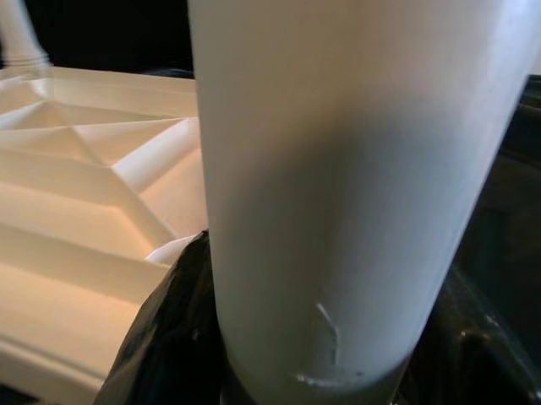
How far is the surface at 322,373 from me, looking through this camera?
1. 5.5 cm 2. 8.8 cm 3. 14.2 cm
1
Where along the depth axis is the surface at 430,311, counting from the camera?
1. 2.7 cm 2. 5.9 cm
2
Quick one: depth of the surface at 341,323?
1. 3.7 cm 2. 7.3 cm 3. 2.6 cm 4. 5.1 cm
4
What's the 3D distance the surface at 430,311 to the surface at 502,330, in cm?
1.1 cm.
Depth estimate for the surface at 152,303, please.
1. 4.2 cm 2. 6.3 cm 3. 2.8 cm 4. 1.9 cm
2
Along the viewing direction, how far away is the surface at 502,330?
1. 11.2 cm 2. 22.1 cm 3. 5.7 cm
3
